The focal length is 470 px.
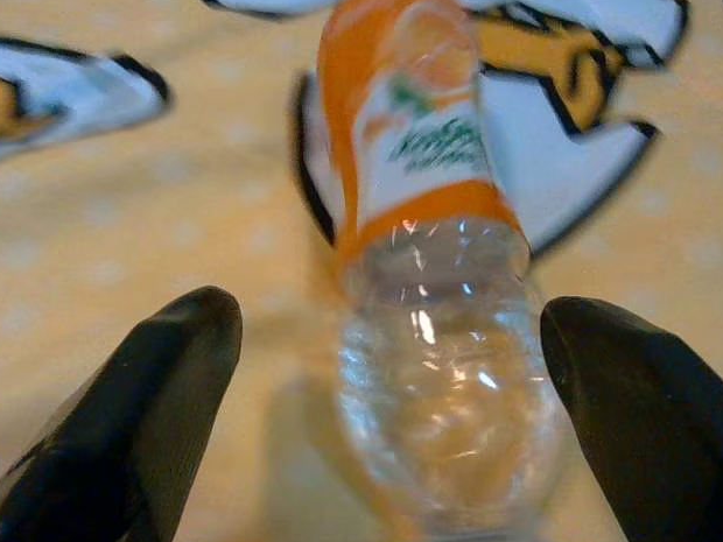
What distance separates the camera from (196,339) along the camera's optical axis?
3.08 inches

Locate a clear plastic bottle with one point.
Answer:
(434, 283)

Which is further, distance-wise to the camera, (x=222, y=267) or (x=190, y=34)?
(x=190, y=34)

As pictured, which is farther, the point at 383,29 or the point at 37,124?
the point at 37,124

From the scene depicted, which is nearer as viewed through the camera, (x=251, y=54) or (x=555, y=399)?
(x=555, y=399)

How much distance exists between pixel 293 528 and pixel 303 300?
5.6 cm

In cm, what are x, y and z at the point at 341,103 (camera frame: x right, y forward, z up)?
(-0.7, 15.1, 5.3)

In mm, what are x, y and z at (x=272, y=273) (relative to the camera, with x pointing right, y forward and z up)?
(-26, 141, -1)

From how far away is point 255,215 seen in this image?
15.5 cm

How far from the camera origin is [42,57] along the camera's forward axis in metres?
0.205

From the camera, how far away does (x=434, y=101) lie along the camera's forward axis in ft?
0.440

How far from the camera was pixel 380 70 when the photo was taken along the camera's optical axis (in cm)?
14.3

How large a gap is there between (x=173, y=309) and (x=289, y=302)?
0.169ft

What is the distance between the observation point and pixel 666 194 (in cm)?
15.9

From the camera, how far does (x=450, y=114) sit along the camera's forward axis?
0.436 ft

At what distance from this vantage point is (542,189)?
158 millimetres

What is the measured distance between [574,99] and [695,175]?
0.170ft

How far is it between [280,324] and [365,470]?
1.74 inches
